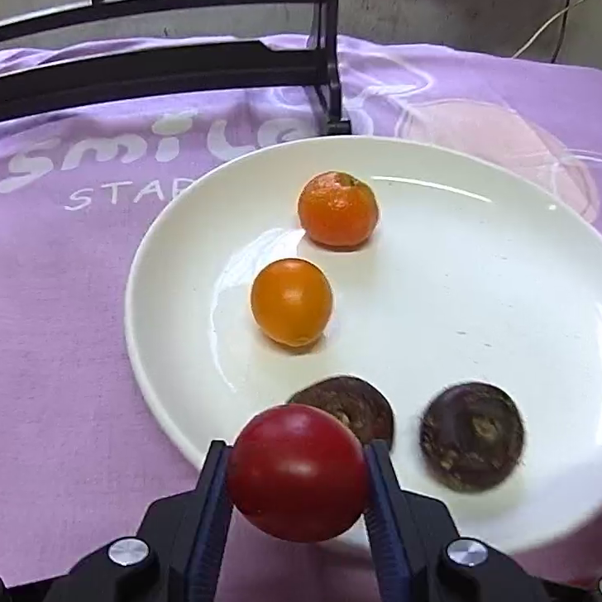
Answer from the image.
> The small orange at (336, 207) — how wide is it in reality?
To grasp the small orange at (336, 207), the gripper must open about 43 mm.
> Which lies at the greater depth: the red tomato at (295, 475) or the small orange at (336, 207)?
Comparing how far the red tomato at (295, 475) and the small orange at (336, 207) are from the camera, the farther is the small orange.
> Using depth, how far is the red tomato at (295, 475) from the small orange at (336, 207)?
distance from the red tomato at (295, 475) to the small orange at (336, 207) is roughly 179 mm
